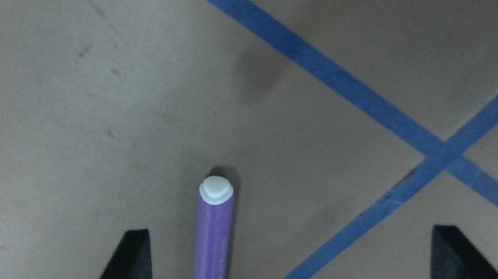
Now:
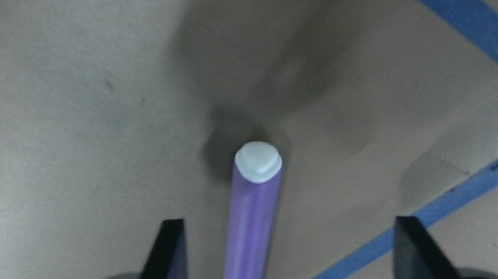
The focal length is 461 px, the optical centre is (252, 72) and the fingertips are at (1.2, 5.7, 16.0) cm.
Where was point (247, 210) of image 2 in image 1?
[209, 228]
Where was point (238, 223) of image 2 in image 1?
[202, 239]
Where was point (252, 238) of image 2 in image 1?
[214, 252]
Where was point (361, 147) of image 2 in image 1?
[290, 181]
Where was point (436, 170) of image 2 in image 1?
[347, 199]
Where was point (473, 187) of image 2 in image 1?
[376, 212]
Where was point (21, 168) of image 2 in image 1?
[39, 197]
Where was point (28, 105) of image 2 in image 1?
[50, 148]
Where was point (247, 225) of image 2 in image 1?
[208, 241]
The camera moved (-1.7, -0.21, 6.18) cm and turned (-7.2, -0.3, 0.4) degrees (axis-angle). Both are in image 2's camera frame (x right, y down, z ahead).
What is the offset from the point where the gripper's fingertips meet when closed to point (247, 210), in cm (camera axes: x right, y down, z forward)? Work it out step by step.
Same point in image 1: (209, 228)
Lens distortion: small
Without the rotation = (209, 228) rotated by (7.2, 0.3, -0.4) degrees = (214, 166)
Disparity in y = 166 - 210 = -44 px
Pixels from centre = 166 - 72 = 94 px
Depth = (focal length * move down - pixels from centre * move ahead) / disparity = (461 * (-0.21) - 94 * 6.18) / (-44) = (-96.81 - 580.92) / (-44) = -677.73 / (-44) = 15.4 cm
Right of the camera = (x - centre x) * depth / focal length = (247 - 252) * 15.4 / 461 = -0.2 cm
Down from the camera = (y - centre y) * depth / focal length = (210 - 72) * 15.4 / 461 = 4.6 cm
From the fingertips = (right, down, depth) - fingertips = (-0.2, 4.6, 15.4) - (1.2, 5.7, 16.0) = (-1.4, -1.1, -0.6) cm
Is that point where the fingertips would close? maybe
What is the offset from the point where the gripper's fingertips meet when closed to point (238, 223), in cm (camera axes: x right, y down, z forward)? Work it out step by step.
Same point in image 1: (202, 239)
Lens distortion: small
Without the rotation = (202, 239) rotated by (7.2, 0.3, -0.4) degrees = (207, 176)
Disparity in y = 176 - 223 = -47 px
Pixels from centre = 176 - 72 = 104 px
Depth = (focal length * move down - pixels from centre * move ahead) / disparity = (461 * (-0.21) - 104 * 6.18) / (-47) = (-96.81 - 642.72) / (-47) = -739.53 / (-47) = 15.7 cm
Right of the camera = (x - centre x) * depth / focal length = (238 - 252) * 15.7 / 461 = -0.5 cm
Down from the camera = (y - centre y) * depth / focal length = (223 - 72) * 15.7 / 461 = 5.1 cm
From the fingertips = (right, down, depth) - fingertips = (-0.5, 5.1, 15.7) - (1.2, 5.7, 16.0) = (-1.7, -0.6, -0.3) cm
Is that point where the fingertips would close? yes
